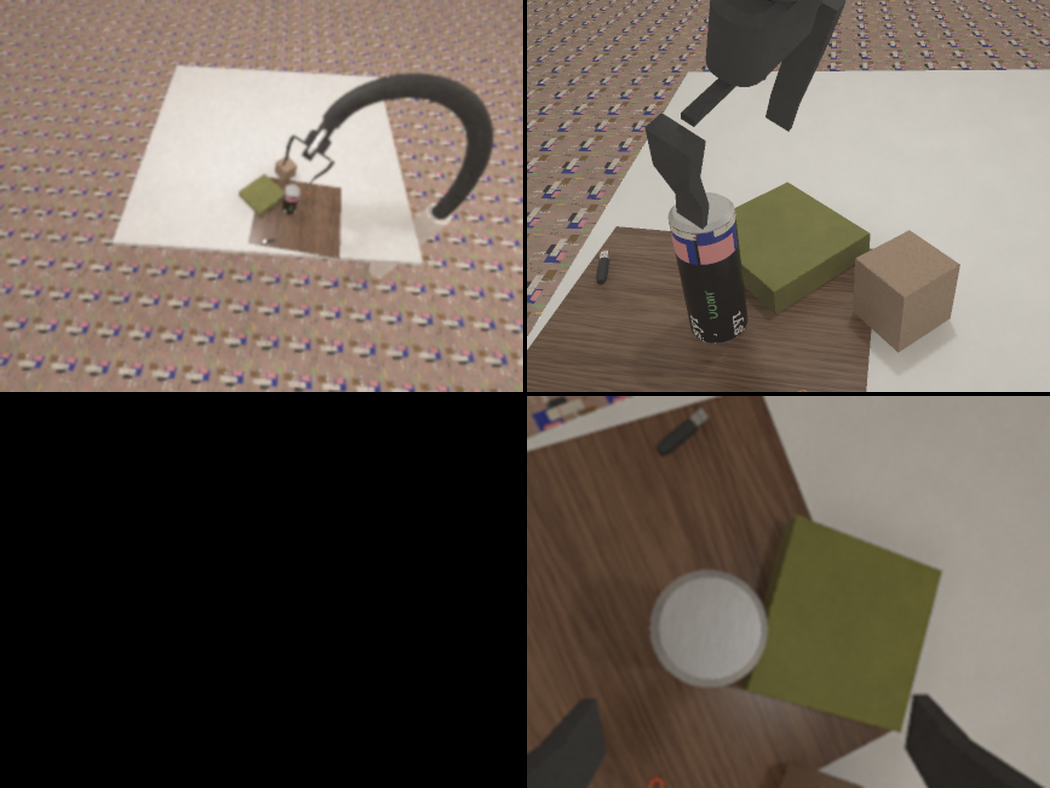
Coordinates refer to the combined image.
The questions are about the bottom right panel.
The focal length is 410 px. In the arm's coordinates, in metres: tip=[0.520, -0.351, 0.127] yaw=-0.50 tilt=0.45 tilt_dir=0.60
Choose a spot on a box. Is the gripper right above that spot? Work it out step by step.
Box: pixel (843, 625)
Going straight down, the gripper lands at: (704, 684)
Gap right in the image ≈ 0.102 m
Gap up in the image ≈ 0.043 m
Image right, in the arm's axes = (cos(yaw), sin(yaw)) = (cos(-0.50), sin(-0.50)) = (0.878, -0.479)
Image up, in the arm's axes = (-sin(yaw), cos(yaw)) = (0.479, 0.878)
Move = gap right × image right + gap up × image up = 0.102 × (0.878, -0.479) + 0.043 × (0.479, 0.878) = (0.110, -0.011) m
Target = tip + move = (0.520, -0.351) + (0.110, -0.011) = (0.630, -0.362) m
Length of the move = √(0.110² + (-0.011)²) = 0.111 m
Lined up (within 0.02 m)? 0.111 ≥ 0.02, so no
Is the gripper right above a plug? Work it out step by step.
Plug: pixel (682, 433)
Going straight down, the gripper lands at: (704, 684)
Gap right in the image ≈ -0.015 m
Gap up in the image ≈ 0.186 m
Image right, in the arm's axes = (cos(yaw), sin(yaw)) = (cos(-0.50), sin(-0.50)) = (0.878, -0.479)
Image up, in the arm's axes = (-sin(yaw), cos(yaw)) = (0.479, 0.878)
Move = gap right × image right + gap up × image up = -0.015 × (0.878, -0.479) + 0.186 × (0.479, 0.878) = (0.076, 0.170) m
Target = tip + move = (0.520, -0.351) + (0.076, 0.170) = (0.596, -0.181) m
Length of the move = √(0.076² + 0.170²) = 0.186 m
Lined up (within 0.02 m)? 0.186 ≥ 0.02, so no
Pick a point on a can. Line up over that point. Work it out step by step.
Can: pixel (708, 629)
Going straight down, the gripper lands at: (704, 684)
Gap right in the image ≈ -0.010 m
Gap up in the image ≈ 0.035 m
Image right, in the arm's axes = (cos(yaw), sin(yaw)) = (cos(-0.50), sin(-0.50)) = (0.878, -0.479)
Image up, in the arm's axes = (-sin(yaw), cos(yaw)) = (0.479, 0.878)
Move = gap right × image right + gap up × image up = -0.010 × (0.878, -0.479) + 0.035 × (0.479, 0.878) = (0.008, 0.036) m
Target = tip + move = (0.520, -0.351) + (0.008, 0.036) = (0.528, -0.315) m
Length of the move = √(0.008² + 0.036²) = 0.037 m
Already lined up (within 0.02 m)? 0.037 ≥ 0.02, so no
